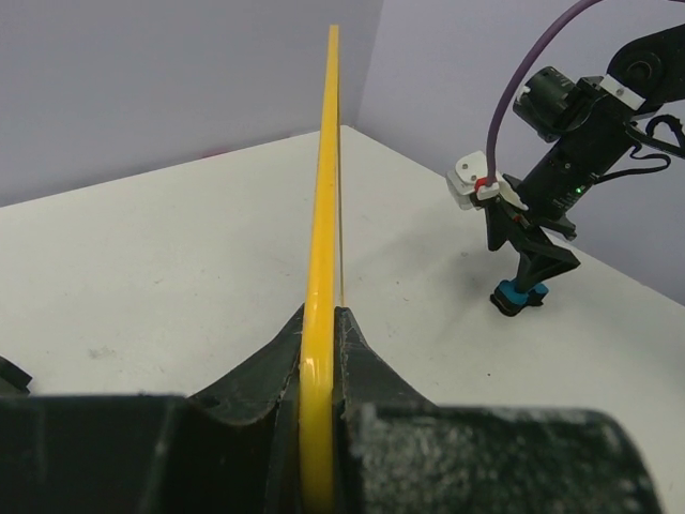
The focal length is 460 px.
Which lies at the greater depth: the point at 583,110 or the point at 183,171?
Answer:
The point at 183,171.
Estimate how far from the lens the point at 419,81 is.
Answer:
About 83.4 cm.
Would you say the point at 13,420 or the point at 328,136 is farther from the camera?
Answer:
The point at 328,136.
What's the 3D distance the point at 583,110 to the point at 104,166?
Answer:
About 56.8 cm.
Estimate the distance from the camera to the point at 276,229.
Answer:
About 59.5 cm.
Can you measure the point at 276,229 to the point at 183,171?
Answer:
About 18.0 cm.
